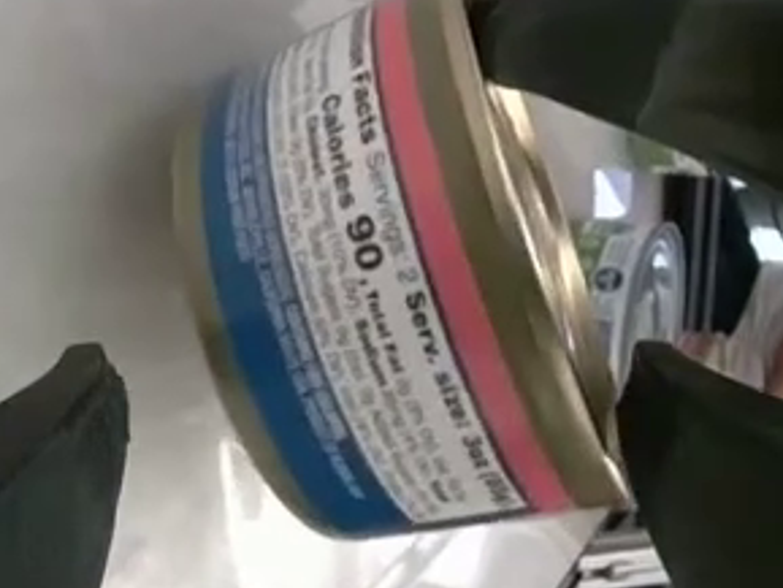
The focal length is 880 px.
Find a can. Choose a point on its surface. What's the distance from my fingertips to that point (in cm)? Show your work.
Where the fingertips would meet: pixel (371, 391), depth ≈ 11.0 cm
Can: pixel (399, 329), depth ≈ 11.1 cm
Ahead = object depth - fingertip depth = 11.1 - 11.0 = 0.1 cm
Right of the fingertips ≈ 0.4 cm
Down from the fingertips ≈ -0.8 cm
Total distance = sqrt(ahead^2 + right^2 + down^2) = sqrt(0.1^2 + 0.4^2 + (-0.8)^2) = 0.9 cm
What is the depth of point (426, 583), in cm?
26.1
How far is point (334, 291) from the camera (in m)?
0.114
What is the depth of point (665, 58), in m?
0.146
